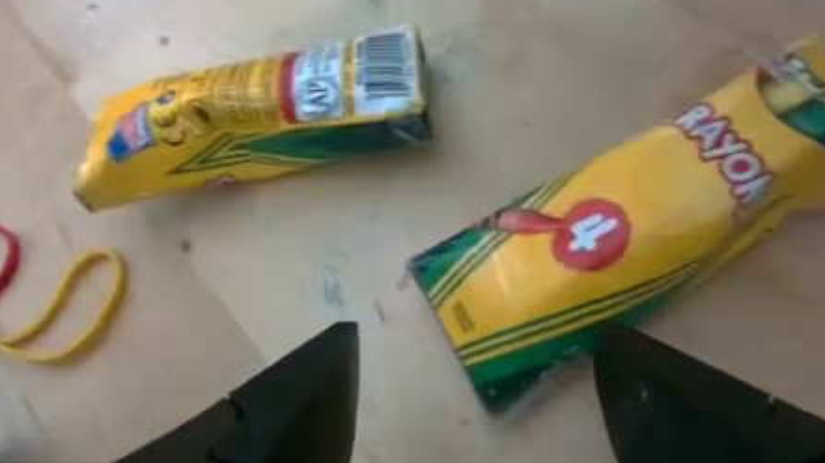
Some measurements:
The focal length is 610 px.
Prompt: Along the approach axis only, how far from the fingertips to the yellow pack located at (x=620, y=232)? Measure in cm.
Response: 1.0 cm.

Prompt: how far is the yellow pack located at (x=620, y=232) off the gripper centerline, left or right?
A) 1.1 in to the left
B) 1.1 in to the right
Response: B

